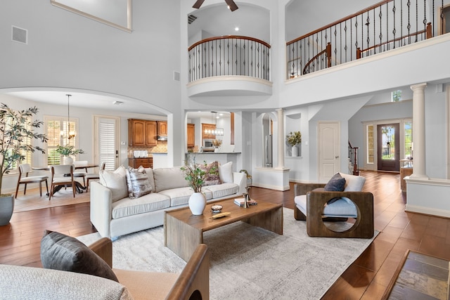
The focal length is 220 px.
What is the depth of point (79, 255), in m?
0.89
